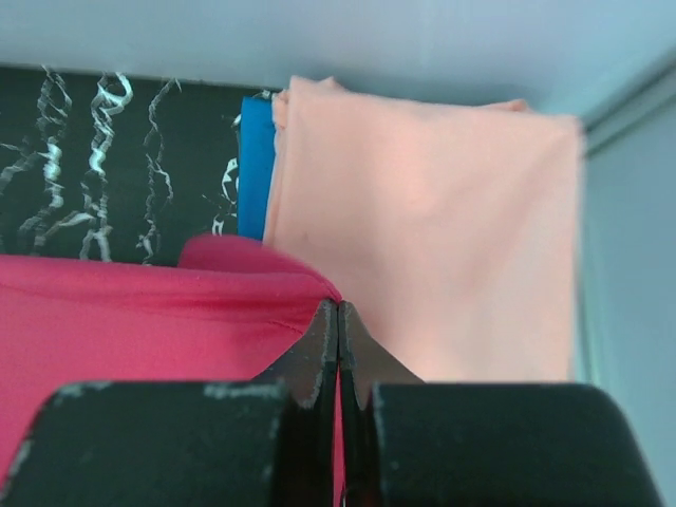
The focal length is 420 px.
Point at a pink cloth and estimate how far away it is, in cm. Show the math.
Pixel: (435, 210)
Endpoints: (267, 222), (574, 244)
Size in the image = sqrt((574 - 267)**2 + (244 - 222)**2) = 308 px
Actual size ~ 21.9 cm
Depth = focal length * actual size / size in the image = 420 * 21.9 / 308 = 29.9 cm
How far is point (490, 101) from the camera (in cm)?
36.8
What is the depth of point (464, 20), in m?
0.281
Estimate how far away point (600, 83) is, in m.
0.342
